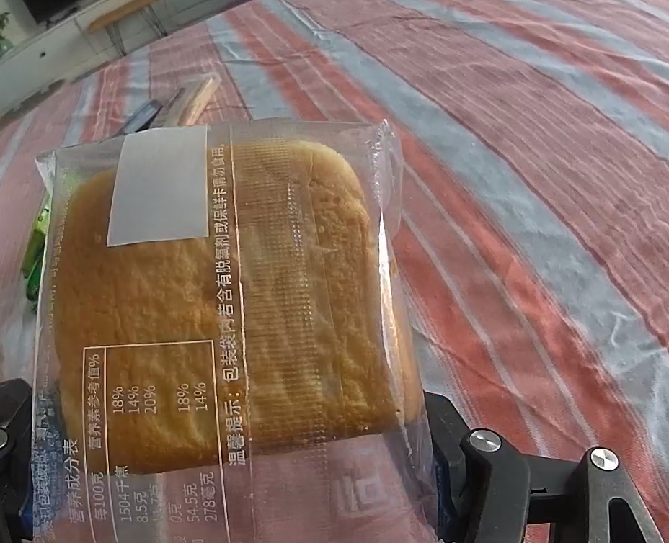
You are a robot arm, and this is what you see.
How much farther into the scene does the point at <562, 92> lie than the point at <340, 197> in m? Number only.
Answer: 0.136
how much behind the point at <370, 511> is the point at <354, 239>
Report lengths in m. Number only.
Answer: 0.020
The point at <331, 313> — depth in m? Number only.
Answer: 0.092
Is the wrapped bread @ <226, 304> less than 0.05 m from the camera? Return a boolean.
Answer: false
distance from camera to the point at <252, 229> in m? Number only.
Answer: 0.097
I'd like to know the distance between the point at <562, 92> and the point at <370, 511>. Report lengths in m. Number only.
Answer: 0.261
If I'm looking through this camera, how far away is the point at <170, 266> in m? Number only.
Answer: 0.090
